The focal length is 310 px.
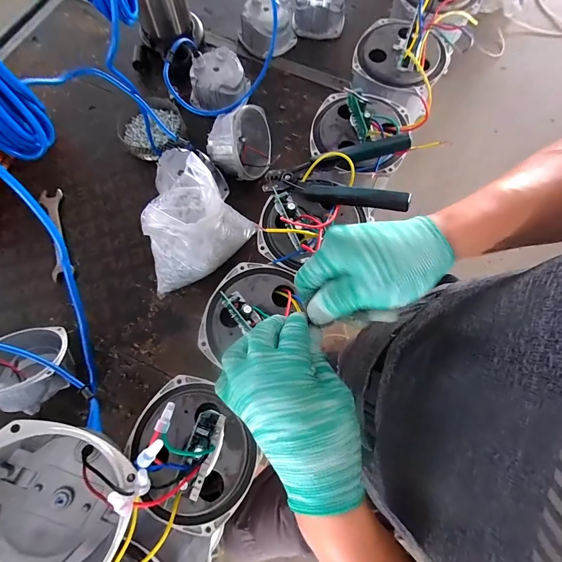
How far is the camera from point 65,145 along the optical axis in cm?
72.6

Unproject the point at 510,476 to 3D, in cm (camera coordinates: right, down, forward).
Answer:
(13.2, 11.3, 17.9)

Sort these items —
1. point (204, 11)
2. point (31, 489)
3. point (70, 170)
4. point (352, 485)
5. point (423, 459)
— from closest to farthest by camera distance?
point (352, 485) → point (423, 459) → point (31, 489) → point (70, 170) → point (204, 11)

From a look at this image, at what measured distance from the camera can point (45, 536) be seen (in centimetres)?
28.6

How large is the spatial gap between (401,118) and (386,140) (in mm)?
93

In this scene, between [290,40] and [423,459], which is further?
[290,40]

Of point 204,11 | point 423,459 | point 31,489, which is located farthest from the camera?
point 204,11

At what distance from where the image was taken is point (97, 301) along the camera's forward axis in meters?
0.608

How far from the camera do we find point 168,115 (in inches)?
28.23

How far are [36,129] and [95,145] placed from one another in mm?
424

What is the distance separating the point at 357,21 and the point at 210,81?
473 millimetres

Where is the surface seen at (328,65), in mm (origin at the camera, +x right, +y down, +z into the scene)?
(121, -545, 783)

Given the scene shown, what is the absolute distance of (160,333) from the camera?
0.591 m

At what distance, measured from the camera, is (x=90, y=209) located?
66.6 centimetres

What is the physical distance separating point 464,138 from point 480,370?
1923 mm

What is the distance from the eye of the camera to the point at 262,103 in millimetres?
735

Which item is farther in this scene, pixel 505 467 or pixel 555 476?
pixel 505 467

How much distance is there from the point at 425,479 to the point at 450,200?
7.262 ft

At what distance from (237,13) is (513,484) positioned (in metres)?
1.102

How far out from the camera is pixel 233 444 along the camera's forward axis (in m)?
0.317

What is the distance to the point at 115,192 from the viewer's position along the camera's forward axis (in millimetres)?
681

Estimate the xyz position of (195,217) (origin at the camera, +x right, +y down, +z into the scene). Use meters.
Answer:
(-0.158, -0.117, 0.569)

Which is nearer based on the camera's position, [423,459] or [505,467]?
[505,467]
